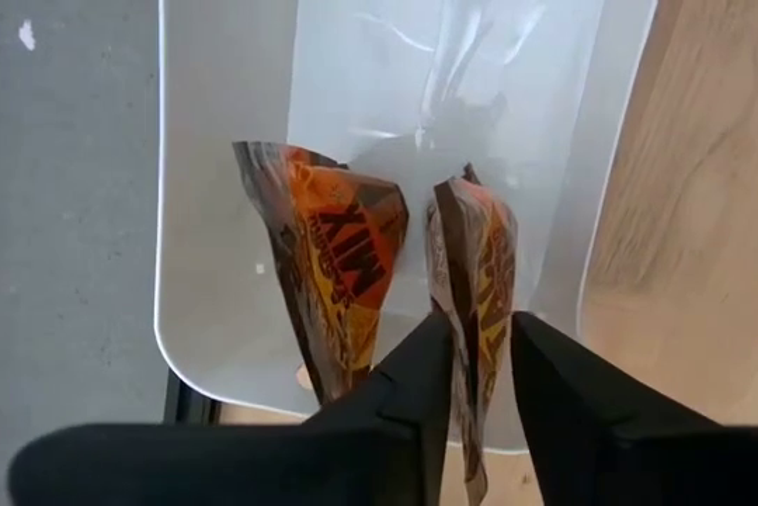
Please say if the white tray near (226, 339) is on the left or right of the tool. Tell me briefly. Confirmed: left.
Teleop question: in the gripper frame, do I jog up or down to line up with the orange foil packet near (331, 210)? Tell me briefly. Move up.
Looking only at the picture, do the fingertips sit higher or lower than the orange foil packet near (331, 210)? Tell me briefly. The fingertips are lower in the picture.
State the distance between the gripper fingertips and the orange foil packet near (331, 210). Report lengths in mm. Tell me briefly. My estimate: 57 millimeters.
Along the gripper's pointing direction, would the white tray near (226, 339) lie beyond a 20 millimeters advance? yes
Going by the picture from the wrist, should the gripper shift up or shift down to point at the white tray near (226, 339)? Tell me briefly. That's a move down.
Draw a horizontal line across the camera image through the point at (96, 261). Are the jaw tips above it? No.
